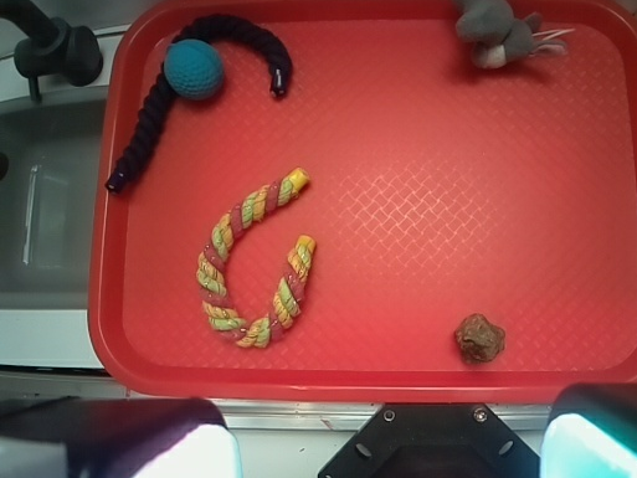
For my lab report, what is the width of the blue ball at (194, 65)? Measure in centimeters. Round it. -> 4 centimeters
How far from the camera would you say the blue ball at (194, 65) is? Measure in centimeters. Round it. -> 28 centimeters
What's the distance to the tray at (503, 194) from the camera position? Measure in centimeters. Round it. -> 30 centimeters
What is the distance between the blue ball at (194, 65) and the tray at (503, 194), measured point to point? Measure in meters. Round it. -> 0.24 meters
